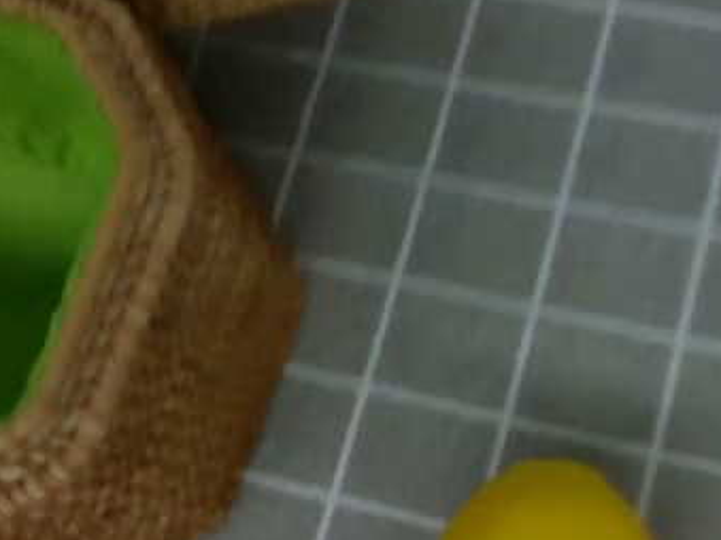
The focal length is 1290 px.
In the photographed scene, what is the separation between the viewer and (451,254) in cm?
43.8

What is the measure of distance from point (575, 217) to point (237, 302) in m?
0.125

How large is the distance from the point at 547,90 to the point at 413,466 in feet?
0.464

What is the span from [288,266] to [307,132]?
61 mm

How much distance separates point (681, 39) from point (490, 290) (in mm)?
114

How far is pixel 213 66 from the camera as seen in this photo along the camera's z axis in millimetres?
471

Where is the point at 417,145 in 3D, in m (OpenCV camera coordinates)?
(0.020, -0.043, 0.453)

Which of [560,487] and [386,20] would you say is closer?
[560,487]

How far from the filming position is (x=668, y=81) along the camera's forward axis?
0.450 metres

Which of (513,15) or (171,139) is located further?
(513,15)

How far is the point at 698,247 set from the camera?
16.88 inches

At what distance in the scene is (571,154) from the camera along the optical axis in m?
0.446

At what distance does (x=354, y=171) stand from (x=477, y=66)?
58 mm

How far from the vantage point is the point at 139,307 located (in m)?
0.333

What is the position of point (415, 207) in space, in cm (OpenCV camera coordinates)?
(1.9, -2.2, 44.6)

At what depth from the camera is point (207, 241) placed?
1.171 ft

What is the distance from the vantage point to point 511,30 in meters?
0.464

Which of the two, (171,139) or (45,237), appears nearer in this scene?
(171,139)

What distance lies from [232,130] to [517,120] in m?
0.100

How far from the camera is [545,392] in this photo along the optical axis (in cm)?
41.9

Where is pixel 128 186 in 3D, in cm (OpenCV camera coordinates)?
(-5.9, -2.1, 33.5)
